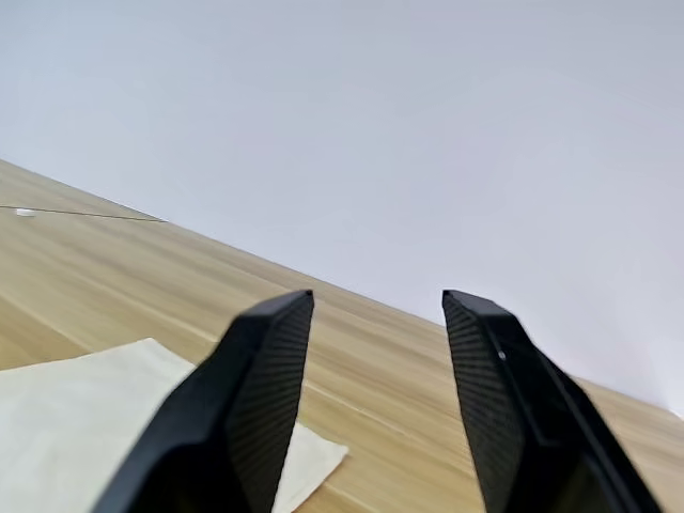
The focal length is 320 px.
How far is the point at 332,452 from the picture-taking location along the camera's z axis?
279 mm

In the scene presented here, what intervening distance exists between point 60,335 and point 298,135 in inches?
18.96

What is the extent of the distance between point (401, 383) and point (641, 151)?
491 millimetres

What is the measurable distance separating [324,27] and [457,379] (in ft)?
2.171

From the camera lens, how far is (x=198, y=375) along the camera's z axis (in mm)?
61

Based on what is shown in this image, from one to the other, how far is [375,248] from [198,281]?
12.54 inches

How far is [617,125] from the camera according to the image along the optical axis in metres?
0.476

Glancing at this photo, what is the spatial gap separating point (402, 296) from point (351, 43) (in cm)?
45.6

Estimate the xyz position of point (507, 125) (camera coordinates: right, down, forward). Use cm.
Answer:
(25.6, -23.5, 51.5)

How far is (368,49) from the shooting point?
549 millimetres

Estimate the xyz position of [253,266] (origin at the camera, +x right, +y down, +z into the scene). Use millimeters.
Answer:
(-185, -15, 653)

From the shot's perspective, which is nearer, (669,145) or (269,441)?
(269,441)

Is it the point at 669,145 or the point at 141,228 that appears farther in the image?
the point at 141,228

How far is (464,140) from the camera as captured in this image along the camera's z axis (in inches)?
21.12

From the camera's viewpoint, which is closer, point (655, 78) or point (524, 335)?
point (524, 335)

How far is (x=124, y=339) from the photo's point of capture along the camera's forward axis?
34.0 cm

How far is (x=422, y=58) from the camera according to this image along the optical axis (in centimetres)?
52.9

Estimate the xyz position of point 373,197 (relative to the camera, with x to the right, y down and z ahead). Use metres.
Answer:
(0.052, -0.143, 0.603)

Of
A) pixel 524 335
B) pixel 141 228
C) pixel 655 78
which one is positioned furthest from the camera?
pixel 141 228

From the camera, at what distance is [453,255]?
586 millimetres

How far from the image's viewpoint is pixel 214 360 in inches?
2.46

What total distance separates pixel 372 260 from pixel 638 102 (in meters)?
0.466

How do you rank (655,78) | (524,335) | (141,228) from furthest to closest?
(141,228)
(655,78)
(524,335)
